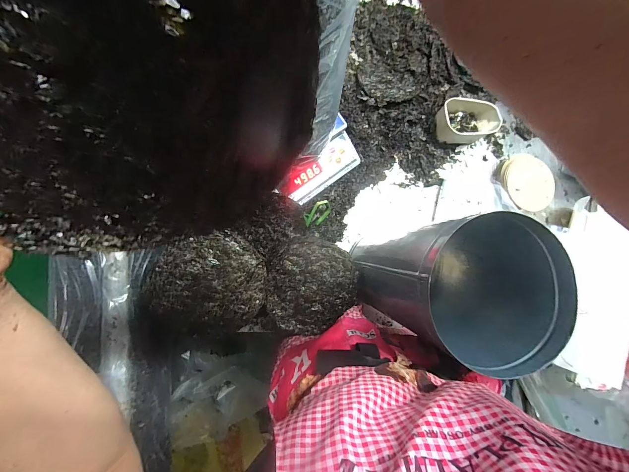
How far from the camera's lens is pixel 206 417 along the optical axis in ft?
3.78

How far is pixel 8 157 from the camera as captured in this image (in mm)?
133

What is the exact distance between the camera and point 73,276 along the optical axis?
1.724ft

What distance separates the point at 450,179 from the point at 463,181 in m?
0.05

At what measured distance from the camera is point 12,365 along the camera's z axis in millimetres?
173

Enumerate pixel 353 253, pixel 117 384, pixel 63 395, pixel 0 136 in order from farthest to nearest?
pixel 353 253
pixel 117 384
pixel 63 395
pixel 0 136

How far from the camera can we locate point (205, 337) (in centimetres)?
113.3

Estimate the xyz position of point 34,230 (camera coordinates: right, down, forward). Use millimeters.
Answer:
(-153, -3, 156)

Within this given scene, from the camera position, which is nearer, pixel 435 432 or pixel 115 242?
pixel 115 242

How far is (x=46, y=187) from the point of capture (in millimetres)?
146

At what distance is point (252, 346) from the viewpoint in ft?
3.99

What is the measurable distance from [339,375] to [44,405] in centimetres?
28.5

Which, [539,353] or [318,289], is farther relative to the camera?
[318,289]

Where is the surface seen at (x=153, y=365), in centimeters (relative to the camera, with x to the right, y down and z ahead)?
(-33.8, 27.2, 59.4)

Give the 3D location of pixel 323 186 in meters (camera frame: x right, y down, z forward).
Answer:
(0.024, -0.131, 0.754)

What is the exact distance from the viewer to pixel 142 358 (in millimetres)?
572

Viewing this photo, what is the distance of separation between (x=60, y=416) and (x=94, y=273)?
40.1cm

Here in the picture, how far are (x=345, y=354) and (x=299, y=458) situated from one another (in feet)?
0.67

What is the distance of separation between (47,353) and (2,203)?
111 millimetres

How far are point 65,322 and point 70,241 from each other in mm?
517

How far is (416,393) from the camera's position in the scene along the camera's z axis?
0.32m

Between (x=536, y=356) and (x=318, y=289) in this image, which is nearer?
(x=536, y=356)

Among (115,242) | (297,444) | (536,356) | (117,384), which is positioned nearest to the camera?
(115,242)
